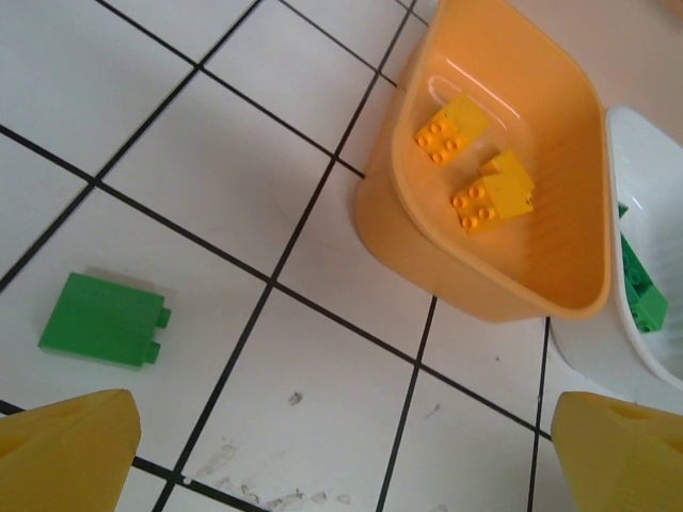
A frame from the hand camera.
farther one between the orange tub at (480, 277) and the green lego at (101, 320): The orange tub.
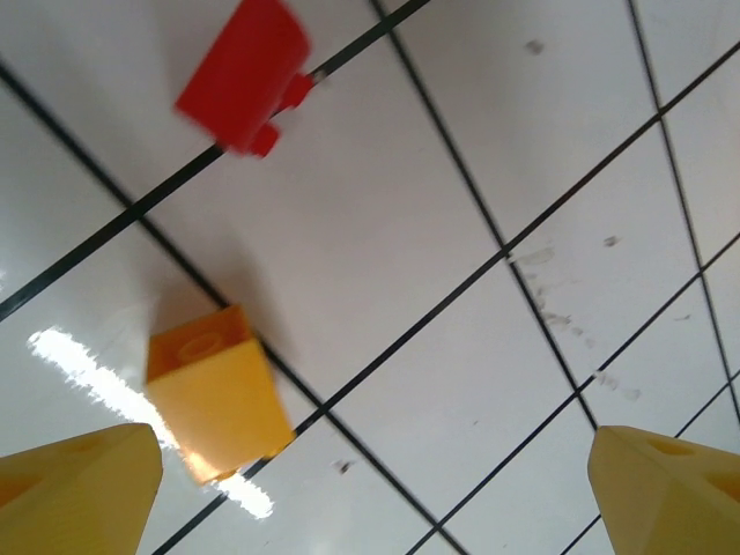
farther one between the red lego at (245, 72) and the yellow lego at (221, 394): The yellow lego.
